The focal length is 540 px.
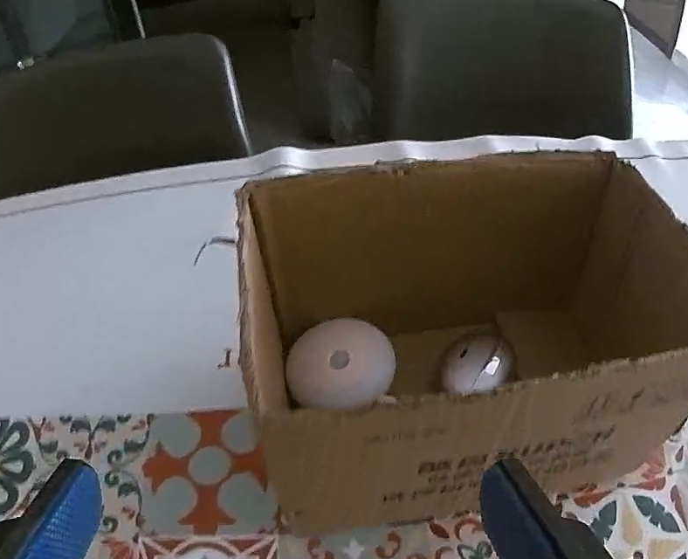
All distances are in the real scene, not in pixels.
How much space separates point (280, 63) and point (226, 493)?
2.211m

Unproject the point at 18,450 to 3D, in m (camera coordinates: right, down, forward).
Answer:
(-0.243, 0.126, 0.335)

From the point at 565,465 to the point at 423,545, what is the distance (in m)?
0.097

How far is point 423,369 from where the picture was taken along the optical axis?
36.4cm

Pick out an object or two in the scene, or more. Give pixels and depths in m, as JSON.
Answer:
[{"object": "open cardboard box", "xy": [471, 252], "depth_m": 0.329}]

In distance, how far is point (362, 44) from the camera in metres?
1.494

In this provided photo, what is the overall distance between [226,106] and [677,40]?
2.832 m

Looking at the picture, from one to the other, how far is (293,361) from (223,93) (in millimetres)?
350

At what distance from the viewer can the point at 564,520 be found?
8.5 cm

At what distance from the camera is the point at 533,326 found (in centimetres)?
37.9

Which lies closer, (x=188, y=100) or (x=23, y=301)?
(x=23, y=301)

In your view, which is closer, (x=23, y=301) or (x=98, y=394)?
(x=98, y=394)

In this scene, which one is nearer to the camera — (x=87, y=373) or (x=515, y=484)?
(x=515, y=484)

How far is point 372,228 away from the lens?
12.01 inches

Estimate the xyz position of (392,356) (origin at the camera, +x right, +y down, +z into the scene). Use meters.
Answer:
(0.031, 0.049, 0.338)

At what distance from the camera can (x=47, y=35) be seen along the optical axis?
1237 mm

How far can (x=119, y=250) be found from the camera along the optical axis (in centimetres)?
47.3

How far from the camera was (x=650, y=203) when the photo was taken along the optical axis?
275 millimetres
